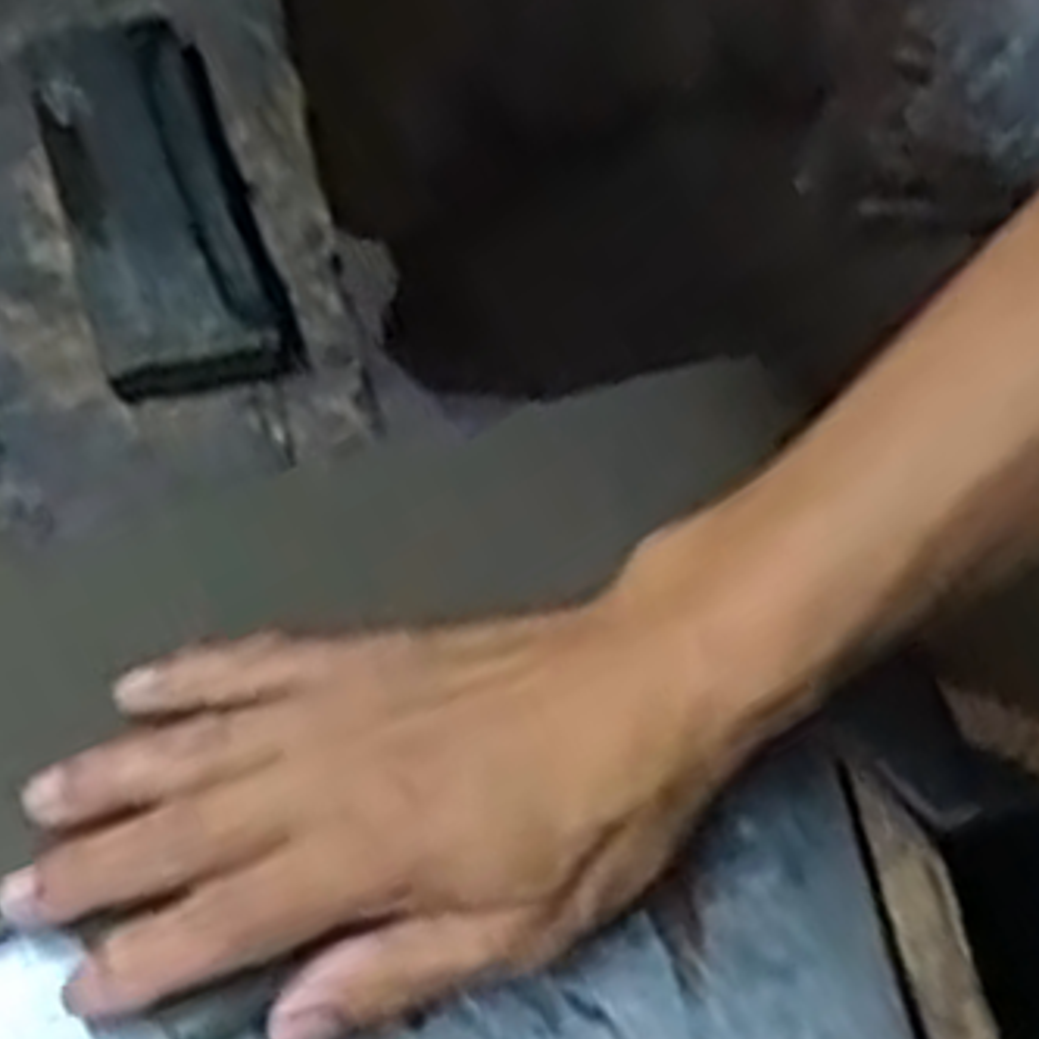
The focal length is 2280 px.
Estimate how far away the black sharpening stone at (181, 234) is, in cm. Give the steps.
Edge pixels: (94, 27), (216, 392)
Physical size: about 11.8 cm
Size in pixels = sqrt((216 - 94)^2 + (392 - 27)^2) = 385 px
Distance from the camera = focal length * physical size / size in pixels = 2280 * 11.8 / 385 = 69.9 cm
